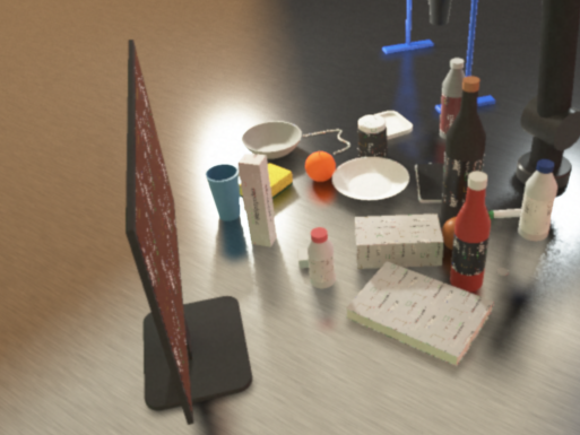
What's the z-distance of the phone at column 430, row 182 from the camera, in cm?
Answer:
140.5
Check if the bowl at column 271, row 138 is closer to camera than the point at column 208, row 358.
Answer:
no
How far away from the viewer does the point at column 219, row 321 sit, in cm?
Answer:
112.2
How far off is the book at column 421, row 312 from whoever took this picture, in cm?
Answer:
107.3
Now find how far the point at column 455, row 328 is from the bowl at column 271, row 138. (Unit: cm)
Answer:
76.4
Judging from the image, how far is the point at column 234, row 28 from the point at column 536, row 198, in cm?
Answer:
142.4
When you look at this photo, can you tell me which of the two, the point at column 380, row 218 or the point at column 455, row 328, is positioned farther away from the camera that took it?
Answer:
point at column 380, row 218
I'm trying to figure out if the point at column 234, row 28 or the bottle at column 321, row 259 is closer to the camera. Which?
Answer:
bottle at column 321, row 259
